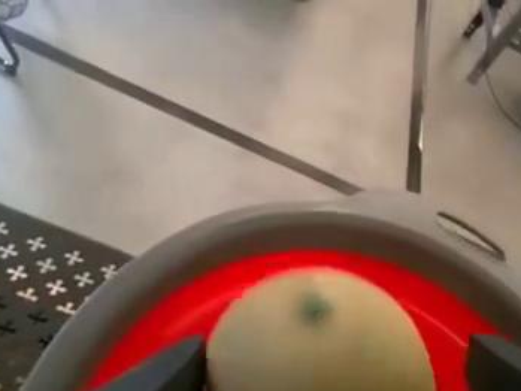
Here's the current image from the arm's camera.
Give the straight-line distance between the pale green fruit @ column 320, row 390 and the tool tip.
26 millimetres.
